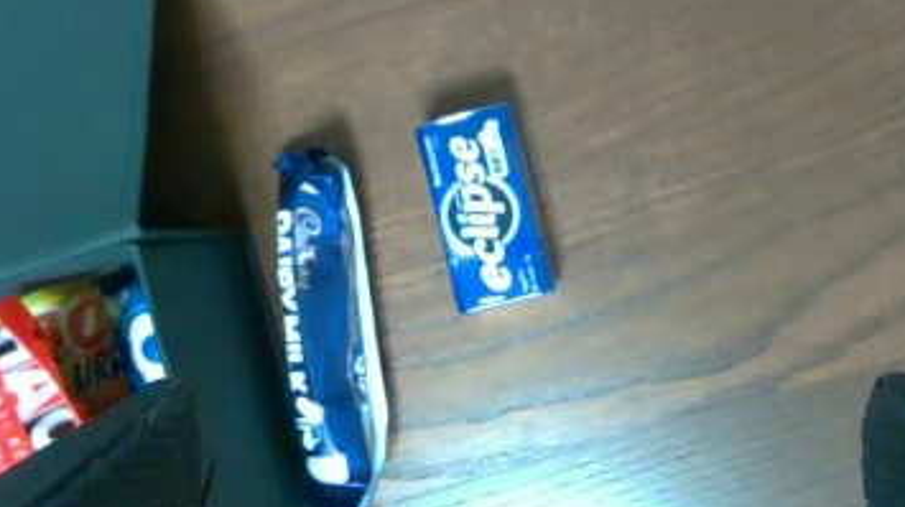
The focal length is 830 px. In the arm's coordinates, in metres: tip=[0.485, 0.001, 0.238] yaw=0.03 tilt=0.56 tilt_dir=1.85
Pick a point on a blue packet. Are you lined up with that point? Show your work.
Blue packet: pixel (332, 347)
Going straight down, the gripper lands at: (614, 291)
Error right in the image ≈ -0.112 m
Error up in the image ≈ -0.023 m
Image right, in the arm's axes = (cos(yaw), sin(yaw)) = (cos(0.03), sin(0.03)) = (1.000, 0.030)
Image up, in the arm's axes = (-sin(yaw), cos(yaw)) = (-0.030, 1.000)
Move = error right * image right + error up * image up = -0.112 * (1.000, 0.030) + (-0.023) * (-0.030, 1.000) = (-0.111, -0.026) m
Target = tip + move = (0.485, 0.001) + (-0.111, -0.026) = (0.374, -0.025) m
Distance to move = sqrt((-0.111)^2 + (-0.026)^2) = 0.114 m
Lined up (within 0.02 m)? 0.114 >= 0.02, so no
